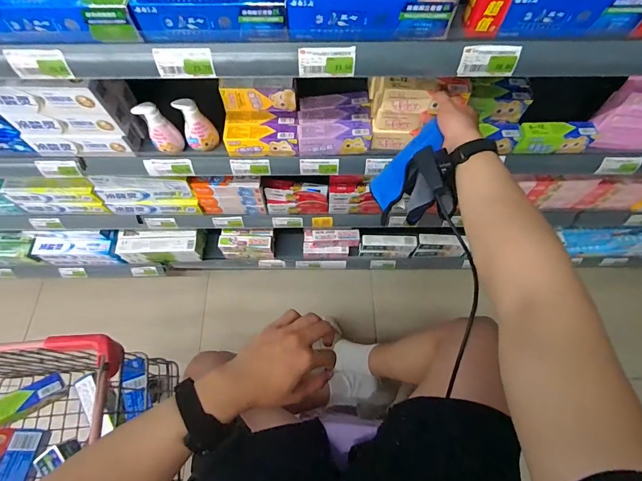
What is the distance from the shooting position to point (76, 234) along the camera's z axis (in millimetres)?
971

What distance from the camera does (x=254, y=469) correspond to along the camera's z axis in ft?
1.947

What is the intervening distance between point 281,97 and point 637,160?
0.754 metres

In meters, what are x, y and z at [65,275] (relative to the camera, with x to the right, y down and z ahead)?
(-0.797, 0.109, 1.075)

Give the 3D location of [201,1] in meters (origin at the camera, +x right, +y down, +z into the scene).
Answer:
(-0.154, -0.307, 0.442)

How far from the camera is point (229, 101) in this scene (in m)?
0.658

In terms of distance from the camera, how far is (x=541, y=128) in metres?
0.671

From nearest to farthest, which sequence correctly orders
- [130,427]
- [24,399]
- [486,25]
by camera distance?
1. [130,427]
2. [486,25]
3. [24,399]

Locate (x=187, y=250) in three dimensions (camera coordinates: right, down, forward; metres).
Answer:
(-0.386, 0.031, 0.995)

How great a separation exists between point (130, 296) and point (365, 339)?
2.672 ft

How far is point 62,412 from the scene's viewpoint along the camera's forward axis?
2.093 ft

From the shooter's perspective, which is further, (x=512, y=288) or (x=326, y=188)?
(x=326, y=188)

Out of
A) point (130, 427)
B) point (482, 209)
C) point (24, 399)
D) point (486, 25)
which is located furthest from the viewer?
point (24, 399)

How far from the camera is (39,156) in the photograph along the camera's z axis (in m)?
0.699

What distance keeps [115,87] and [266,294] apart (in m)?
0.795

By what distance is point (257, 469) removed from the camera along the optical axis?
59.6cm

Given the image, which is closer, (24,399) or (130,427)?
(130,427)

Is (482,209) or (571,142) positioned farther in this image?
(571,142)

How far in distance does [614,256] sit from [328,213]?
95.4 cm

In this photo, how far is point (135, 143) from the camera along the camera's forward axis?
0.684m

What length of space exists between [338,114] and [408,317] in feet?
2.417

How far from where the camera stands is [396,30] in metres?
0.466

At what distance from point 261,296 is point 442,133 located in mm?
884
